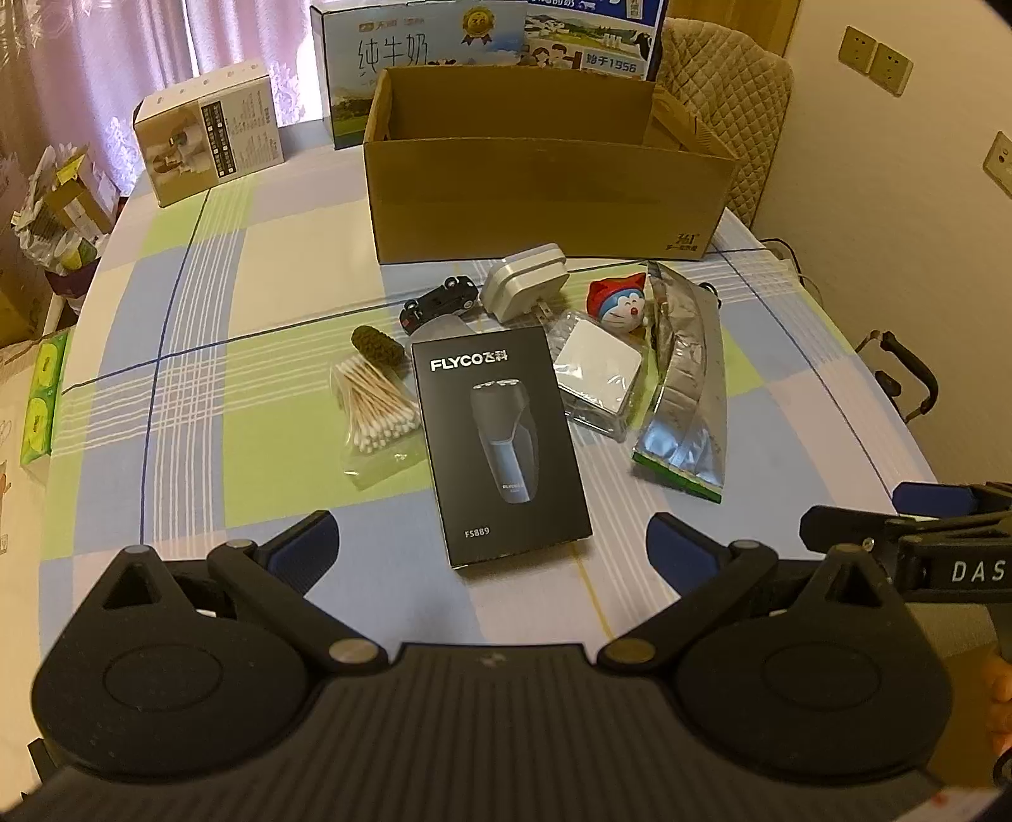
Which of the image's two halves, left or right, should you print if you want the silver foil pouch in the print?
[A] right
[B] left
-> A
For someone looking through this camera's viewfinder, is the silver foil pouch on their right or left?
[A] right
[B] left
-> A
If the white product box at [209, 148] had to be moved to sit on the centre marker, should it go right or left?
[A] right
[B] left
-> A
